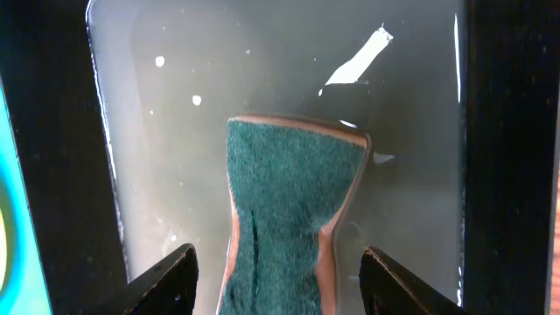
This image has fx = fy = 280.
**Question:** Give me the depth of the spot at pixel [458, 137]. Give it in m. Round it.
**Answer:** 0.12 meters

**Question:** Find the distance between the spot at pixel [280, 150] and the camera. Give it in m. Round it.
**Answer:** 0.10 meters

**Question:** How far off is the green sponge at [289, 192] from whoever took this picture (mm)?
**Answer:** 107 millimeters

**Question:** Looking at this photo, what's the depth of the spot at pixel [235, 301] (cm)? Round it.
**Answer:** 12 centimeters

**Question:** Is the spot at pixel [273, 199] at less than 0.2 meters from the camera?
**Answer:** yep

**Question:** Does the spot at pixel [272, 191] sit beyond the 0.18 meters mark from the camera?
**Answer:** nope

